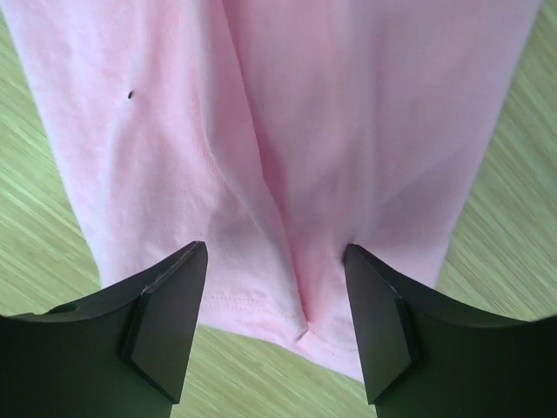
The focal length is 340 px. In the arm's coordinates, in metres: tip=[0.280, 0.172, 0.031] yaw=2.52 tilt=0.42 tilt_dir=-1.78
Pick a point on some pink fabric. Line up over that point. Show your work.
Pink fabric: pixel (287, 131)
Going straight down, the gripper lands at: (277, 238)
Gap right in the picture ≈ 0.003 m
Gap up in the picture ≈ 0.048 m
Picture right, in the arm's axes = (cos(yaw), sin(yaw)) = (cos(2.52), sin(2.52)) = (-0.813, 0.582)
Picture up, in the arm's axes = (-sin(yaw), cos(yaw)) = (-0.582, -0.813)
Move = gap right × picture right + gap up × picture up = 0.003 × (-0.813, 0.582) + 0.048 × (-0.582, -0.813) = (-0.030, -0.037) m
Target = tip + move = (0.280, 0.172) + (-0.030, -0.037) = (0.250, 0.135) m
Distance to move = √((-0.030)² + (-0.037)²) = 0.048 m
Lined up before moving (within 0.02 m)? 0.048 ≥ 0.02, so no
